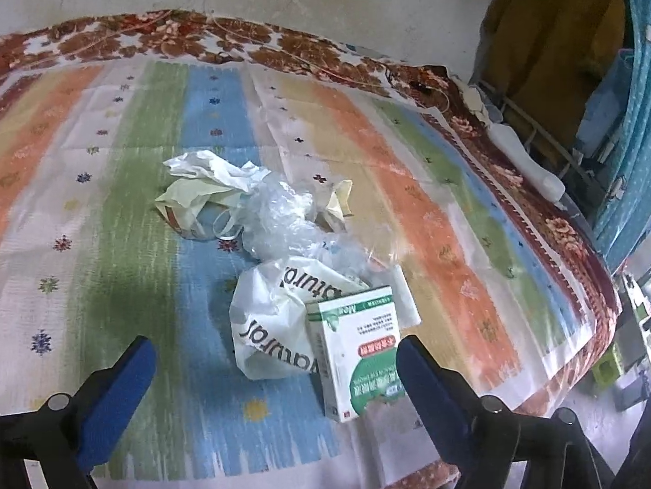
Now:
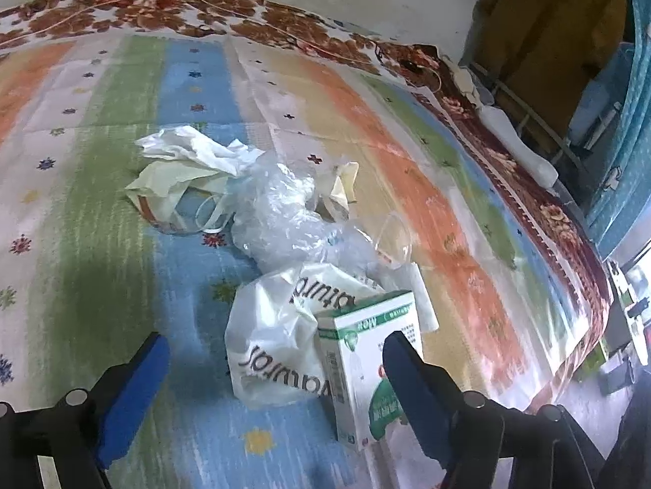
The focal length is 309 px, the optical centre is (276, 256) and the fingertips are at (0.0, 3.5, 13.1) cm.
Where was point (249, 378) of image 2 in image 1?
[249, 350]
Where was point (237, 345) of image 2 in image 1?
[237, 316]
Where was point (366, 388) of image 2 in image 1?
[347, 365]
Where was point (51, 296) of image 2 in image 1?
[89, 286]
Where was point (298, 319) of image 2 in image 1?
[288, 301]
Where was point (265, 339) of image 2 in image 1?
[260, 313]
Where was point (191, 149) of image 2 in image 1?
[210, 169]
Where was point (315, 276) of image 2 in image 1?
[303, 268]
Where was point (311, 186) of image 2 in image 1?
[309, 200]
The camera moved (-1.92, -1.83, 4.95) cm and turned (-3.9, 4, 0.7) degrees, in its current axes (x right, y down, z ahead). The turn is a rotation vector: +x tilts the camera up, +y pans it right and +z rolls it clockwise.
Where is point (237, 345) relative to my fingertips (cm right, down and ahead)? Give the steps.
Match in image 1: (237, 316)
Lens distortion: small
With the camera's turn undone = (237, 316) rotated by (3.9, -4, -0.7) degrees = (216, 296)
Shift in y = 296 - 345 = -49 px
Pixels from centre = 296 - 256 = 40 px
Depth = (focal length × move down - pixels from centre × move ahead) / shift = (309 × (-1.83) - 40 × 4.95) / (-49) = (-565.47 - 198) / (-49) = -763.47 / (-49) = 15.6 cm
Right of the camera ≈ -2.1 cm
Down from the camera ≈ 4.6 cm
Offset = (right, down, depth) - fingertips = (-2.1, 4.6, 15.6) - (0.0, 3.5, 13.1) = (-2.1, 1.1, 2.5) cm
Between the fingers? no
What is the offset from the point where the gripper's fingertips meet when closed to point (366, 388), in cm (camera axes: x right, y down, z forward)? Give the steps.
Match in image 1: (347, 365)
Lens distortion: too large to triangulate
Depth ≈ 18.0 cm
Right of the camera ≈ 5.8 cm
Down from the camera ≈ 8.5 cm
Offset = (right, down, depth) - fingertips = (5.8, 8.5, 18.0) - (0.0, 3.5, 13.1) = (5.8, 5.0, 4.9) cm
Between the fingers? no
